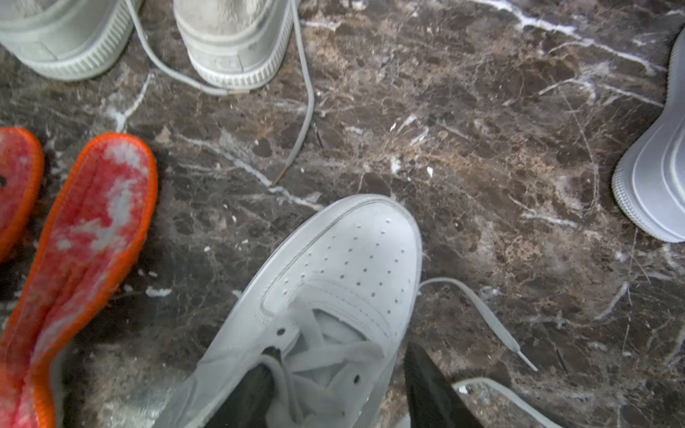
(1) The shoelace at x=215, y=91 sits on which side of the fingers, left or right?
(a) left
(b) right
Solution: a
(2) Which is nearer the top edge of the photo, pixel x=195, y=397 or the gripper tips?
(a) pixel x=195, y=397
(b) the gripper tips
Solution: b
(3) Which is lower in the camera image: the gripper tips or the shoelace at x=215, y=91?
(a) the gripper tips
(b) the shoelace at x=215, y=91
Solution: a
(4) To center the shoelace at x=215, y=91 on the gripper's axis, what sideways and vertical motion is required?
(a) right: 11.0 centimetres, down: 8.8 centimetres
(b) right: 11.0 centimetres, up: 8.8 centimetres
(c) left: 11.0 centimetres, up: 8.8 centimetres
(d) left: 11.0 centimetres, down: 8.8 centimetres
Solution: c
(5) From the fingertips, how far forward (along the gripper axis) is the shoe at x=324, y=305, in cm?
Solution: 3.0 centimetres
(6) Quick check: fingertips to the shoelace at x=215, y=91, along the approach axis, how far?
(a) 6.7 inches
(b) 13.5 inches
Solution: a
